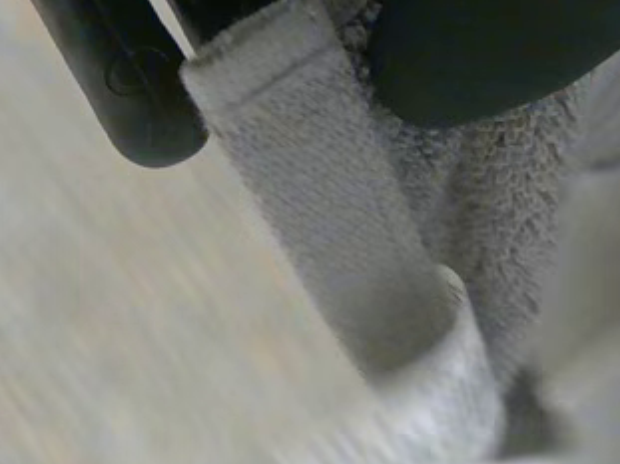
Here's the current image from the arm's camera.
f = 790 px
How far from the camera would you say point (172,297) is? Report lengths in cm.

~55.8 cm

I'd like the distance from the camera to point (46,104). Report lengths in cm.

~55.2 cm

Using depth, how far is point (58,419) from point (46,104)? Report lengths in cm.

~21.5 cm

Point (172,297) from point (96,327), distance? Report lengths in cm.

~5.4 cm

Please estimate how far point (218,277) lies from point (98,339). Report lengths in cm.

~9.0 cm

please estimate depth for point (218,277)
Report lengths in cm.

~56.0 cm

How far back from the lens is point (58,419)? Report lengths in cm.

~55.4 cm

